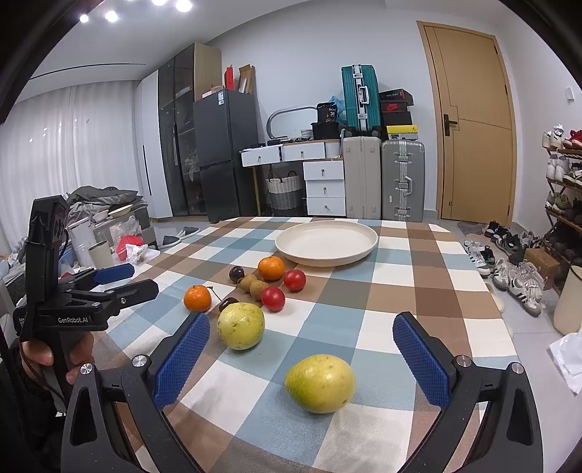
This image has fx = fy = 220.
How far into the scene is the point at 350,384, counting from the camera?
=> about 0.133 m
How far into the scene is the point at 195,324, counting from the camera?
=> about 0.092 m
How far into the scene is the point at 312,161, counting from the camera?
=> about 1.739 m
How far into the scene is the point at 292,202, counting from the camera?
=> about 2.025 m
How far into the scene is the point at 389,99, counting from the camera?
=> about 1.435 m
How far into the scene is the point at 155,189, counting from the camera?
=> about 2.699 m
